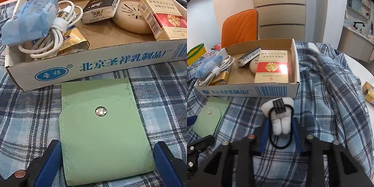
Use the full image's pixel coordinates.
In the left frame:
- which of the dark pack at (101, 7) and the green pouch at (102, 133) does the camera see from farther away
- The dark pack.
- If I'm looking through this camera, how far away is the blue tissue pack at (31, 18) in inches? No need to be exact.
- About 4 inches.
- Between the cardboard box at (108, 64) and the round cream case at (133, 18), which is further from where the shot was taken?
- The round cream case.
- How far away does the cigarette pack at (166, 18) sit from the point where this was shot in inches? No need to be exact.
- About 7 inches.
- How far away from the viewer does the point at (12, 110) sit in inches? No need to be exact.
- About 6 inches.
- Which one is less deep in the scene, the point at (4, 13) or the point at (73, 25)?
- The point at (73, 25).
